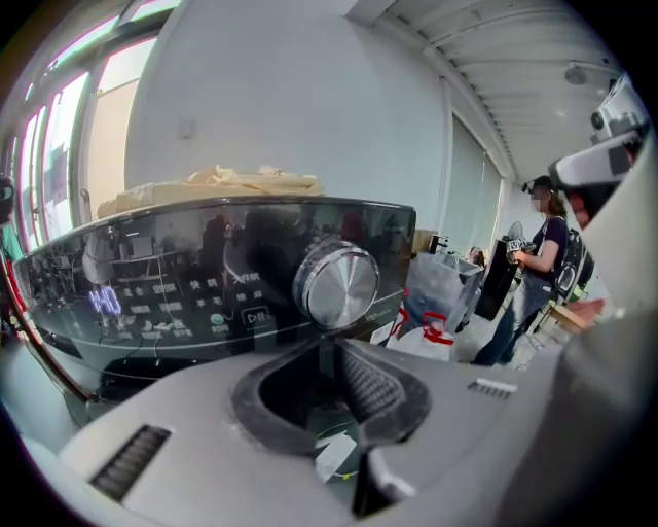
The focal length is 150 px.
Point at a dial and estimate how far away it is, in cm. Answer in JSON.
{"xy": [336, 286], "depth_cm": 10.8}
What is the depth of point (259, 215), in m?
0.10
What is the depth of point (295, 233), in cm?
10.4
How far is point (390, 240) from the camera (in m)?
0.13
